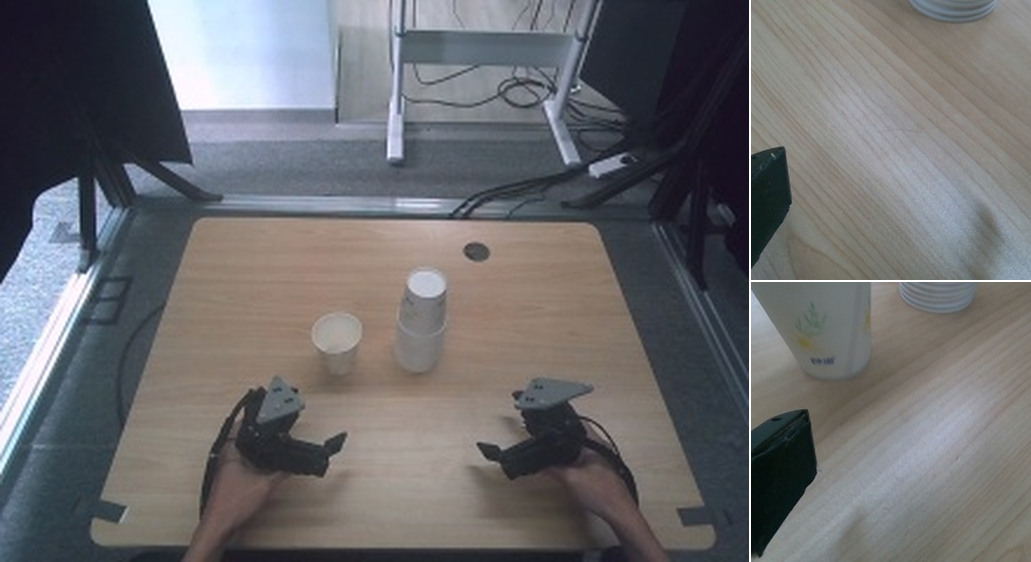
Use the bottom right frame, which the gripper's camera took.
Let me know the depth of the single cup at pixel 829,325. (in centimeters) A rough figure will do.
About 14 cm from the camera.

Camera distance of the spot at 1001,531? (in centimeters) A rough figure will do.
12 cm or so.

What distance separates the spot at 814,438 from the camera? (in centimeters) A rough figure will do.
That's 16 cm.

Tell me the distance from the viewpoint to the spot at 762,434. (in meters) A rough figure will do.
Close to 0.08 m.

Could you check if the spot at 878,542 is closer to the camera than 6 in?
Yep.

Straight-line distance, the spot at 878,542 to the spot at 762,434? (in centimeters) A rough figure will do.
Best guess: 8 cm.

